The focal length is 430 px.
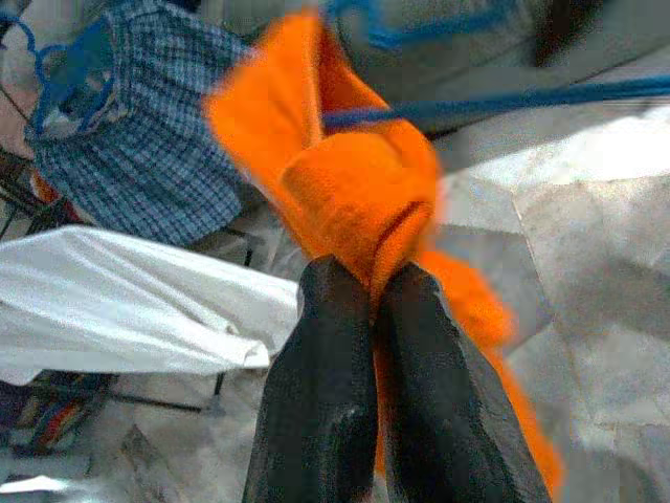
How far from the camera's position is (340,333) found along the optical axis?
6.5cm

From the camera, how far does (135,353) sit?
674 mm

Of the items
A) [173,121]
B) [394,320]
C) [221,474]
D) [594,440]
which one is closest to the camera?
[394,320]

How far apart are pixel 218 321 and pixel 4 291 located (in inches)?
11.79

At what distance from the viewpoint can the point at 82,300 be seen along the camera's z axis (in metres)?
0.614

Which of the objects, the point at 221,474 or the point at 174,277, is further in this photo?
the point at 221,474

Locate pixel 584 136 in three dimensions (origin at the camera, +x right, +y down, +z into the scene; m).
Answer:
(0.507, -0.234, 0.862)

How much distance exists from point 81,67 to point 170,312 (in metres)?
0.709

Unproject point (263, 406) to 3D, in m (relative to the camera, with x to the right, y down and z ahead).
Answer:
(-0.011, 0.023, 0.062)

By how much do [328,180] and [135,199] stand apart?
0.870 metres

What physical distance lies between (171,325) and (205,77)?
46.3cm

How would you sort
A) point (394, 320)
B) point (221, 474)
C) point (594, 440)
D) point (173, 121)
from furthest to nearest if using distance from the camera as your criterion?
point (221, 474) → point (173, 121) → point (594, 440) → point (394, 320)

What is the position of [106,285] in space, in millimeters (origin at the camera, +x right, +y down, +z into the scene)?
(-337, 50, 618)

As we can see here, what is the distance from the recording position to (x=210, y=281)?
27.04 inches

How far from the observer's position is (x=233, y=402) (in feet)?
3.725

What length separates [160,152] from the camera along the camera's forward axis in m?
0.817

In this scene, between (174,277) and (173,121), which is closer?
(174,277)

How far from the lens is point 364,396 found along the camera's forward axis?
5.9cm

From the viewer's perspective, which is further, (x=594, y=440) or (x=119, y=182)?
(x=119, y=182)

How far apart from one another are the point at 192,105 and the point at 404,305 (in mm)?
837

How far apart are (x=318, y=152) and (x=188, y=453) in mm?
1293

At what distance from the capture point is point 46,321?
0.602m

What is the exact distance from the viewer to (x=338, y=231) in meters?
0.077
